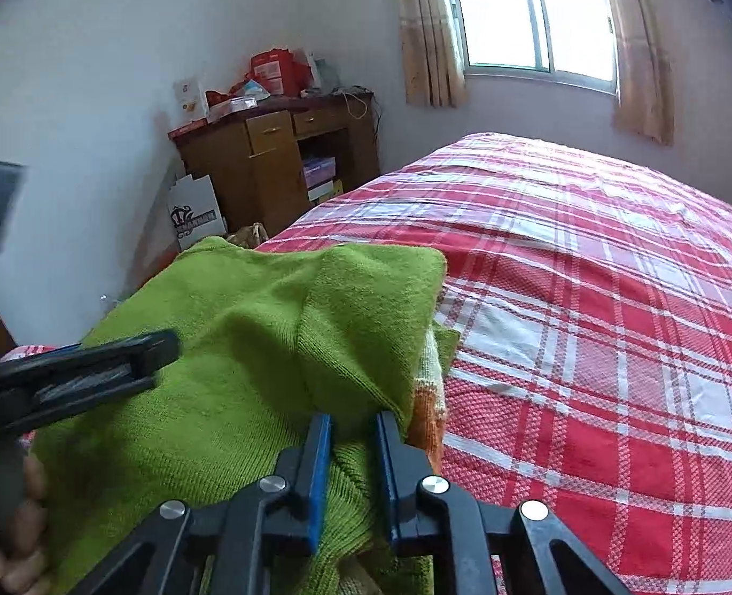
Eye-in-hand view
nearer to lens (the spot at [326, 583] / the spot at [152, 242]) = the spot at [326, 583]
measured depth of the spot at [300, 528] = 5.9cm
camera range to the spot at [367, 338] = 12.1cm
